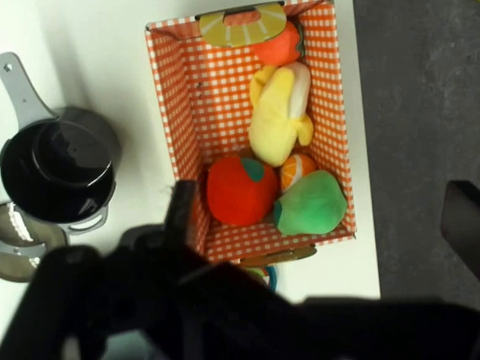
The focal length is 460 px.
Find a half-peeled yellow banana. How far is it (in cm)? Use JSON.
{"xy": [275, 120], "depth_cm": 48.6}
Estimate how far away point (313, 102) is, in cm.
50.5
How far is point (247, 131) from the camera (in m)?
0.548
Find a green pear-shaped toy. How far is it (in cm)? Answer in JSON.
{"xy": [310, 204], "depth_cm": 46.1}
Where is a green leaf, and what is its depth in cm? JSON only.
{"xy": [254, 169], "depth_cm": 49.3}
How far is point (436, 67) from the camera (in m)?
1.365
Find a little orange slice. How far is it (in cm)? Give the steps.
Location: (296, 169)
Edge pixels: (280, 178), (311, 157)
Span in pixels = sqrt((311 - 280)^2 + (178 - 157)^2) = 37 px
True span: about 4.2 cm
Distance = focal length * true span / span in pixels = 460 * 4.2 / 37 = 52.2 cm
